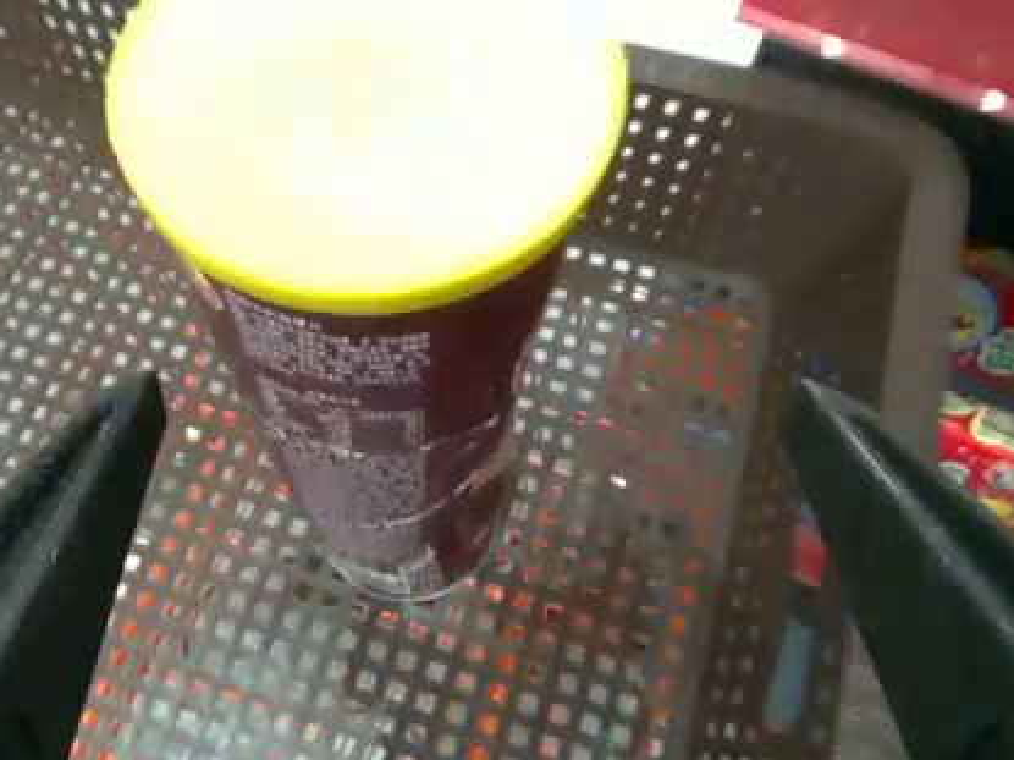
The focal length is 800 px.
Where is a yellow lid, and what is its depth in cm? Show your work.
Position in the image: (365, 142)
Opposite edges: (118, 157), (612, 157)
Size in the image = 612 - 118 = 494 px
True size ≈ 6.6 cm
Distance from the camera = focal length · true size / size in the image = 800 · 6.6 / 494 = 10.7 cm
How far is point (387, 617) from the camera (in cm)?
30.5
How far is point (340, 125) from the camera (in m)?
0.109
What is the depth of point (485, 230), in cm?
10.4
